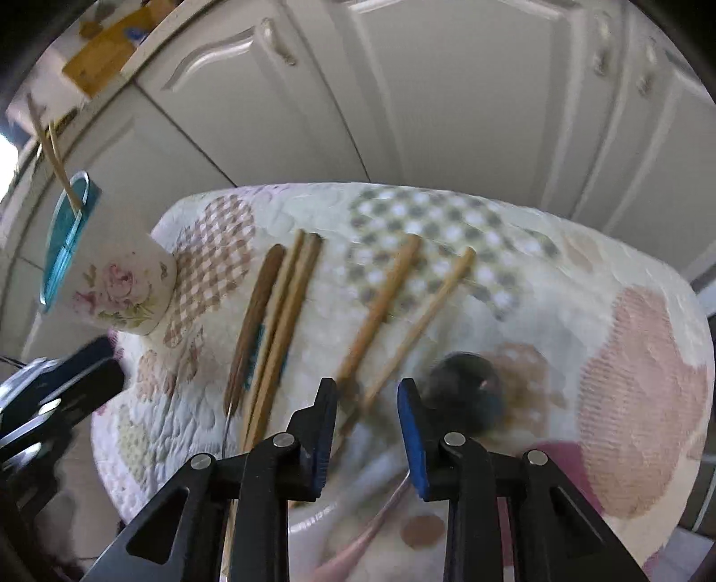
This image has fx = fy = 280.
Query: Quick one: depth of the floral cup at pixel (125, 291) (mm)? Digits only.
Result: 162
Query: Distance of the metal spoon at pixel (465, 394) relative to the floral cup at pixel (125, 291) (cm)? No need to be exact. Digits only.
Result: 25
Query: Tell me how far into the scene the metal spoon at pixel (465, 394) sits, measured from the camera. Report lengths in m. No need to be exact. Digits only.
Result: 0.10
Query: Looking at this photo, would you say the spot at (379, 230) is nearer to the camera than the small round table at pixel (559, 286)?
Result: No.
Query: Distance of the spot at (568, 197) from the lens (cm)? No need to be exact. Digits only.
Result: 37
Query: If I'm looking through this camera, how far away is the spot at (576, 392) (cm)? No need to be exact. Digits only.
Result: 10
